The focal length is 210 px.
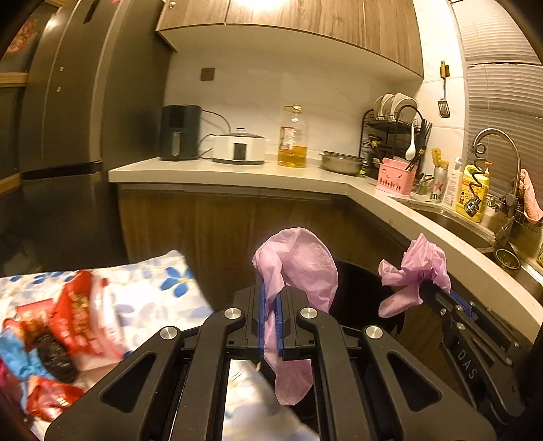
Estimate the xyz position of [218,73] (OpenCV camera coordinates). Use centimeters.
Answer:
(-32.2, -92.0, 103.5)

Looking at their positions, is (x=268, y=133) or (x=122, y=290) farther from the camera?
(x=268, y=133)

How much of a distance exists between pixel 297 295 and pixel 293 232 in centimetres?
4.1

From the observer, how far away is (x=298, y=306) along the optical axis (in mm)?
88

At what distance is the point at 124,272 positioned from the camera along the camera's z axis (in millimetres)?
382

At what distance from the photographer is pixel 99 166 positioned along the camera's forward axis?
23.30 inches

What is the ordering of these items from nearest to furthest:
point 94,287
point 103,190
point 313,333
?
point 313,333 → point 94,287 → point 103,190

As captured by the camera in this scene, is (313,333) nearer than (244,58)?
Yes

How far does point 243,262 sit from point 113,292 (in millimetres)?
604

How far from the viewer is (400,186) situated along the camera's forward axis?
0.69 metres

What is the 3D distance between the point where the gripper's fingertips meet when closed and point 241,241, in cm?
72.5

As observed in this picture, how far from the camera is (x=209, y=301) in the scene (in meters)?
0.95

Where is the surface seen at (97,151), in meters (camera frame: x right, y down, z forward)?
(-0.656, -0.268, 0.565)

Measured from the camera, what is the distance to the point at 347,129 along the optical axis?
1237 mm

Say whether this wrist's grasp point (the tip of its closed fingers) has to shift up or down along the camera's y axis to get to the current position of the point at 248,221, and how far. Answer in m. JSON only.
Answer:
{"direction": "up", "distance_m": 0.039}

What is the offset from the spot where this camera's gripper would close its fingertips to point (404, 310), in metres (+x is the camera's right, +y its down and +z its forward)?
(0.107, 0.036, 0.001)

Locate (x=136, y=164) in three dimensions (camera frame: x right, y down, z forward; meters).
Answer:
(-0.618, -0.266, 0.804)

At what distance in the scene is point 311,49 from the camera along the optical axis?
89.3cm

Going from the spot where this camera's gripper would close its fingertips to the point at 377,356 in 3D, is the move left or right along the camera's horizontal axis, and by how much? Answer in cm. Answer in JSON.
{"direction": "right", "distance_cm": 3.6}

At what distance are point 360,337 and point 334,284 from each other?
0.06m

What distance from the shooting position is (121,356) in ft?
0.53

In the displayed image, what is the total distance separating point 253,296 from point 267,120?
4.155 feet

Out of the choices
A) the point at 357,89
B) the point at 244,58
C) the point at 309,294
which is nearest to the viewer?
the point at 309,294

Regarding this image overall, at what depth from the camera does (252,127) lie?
1.18 meters

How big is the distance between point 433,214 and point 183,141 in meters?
1.23

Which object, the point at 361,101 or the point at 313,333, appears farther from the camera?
the point at 361,101

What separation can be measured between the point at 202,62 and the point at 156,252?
1154mm
